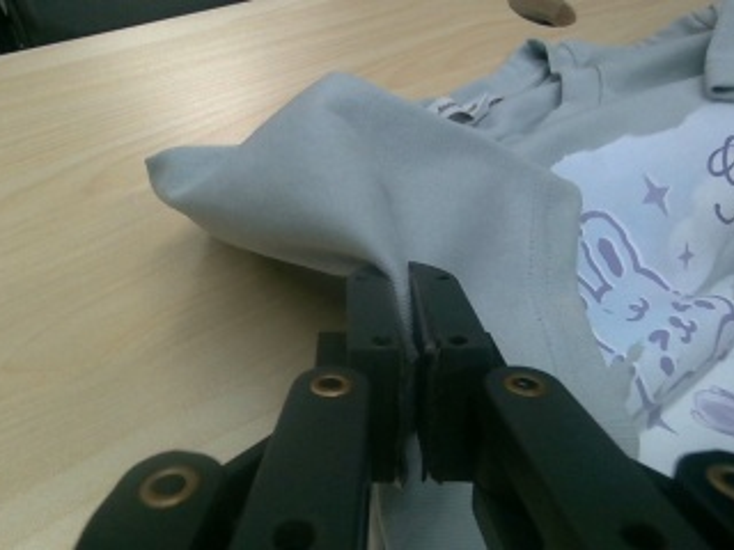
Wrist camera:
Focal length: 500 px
- distance from camera to pixel 361,305?
A) 32 mm
B) 54 mm
C) 92 mm
D) 19 mm
- C) 92 mm
- How far from the camera would you say pixel 26,418 is?
A) 258 mm
B) 438 mm
C) 152 mm
- C) 152 mm
- If I'm looking through this camera, how far away is pixel 216,404?
A) 86 mm
B) 164 mm
C) 46 mm
D) 24 mm
- B) 164 mm
- depth of pixel 10,347
A) 164 mm
B) 245 mm
- A) 164 mm
- Based on this photo, what's the distance between pixel 214,388 and pixel 216,404? Report lengths in millimeters.
- 6 mm
- Tell me how far into the scene pixel 214,388 sits, measured from the camera.
A) 167 mm
B) 82 mm
C) 40 mm
D) 339 mm
- A) 167 mm
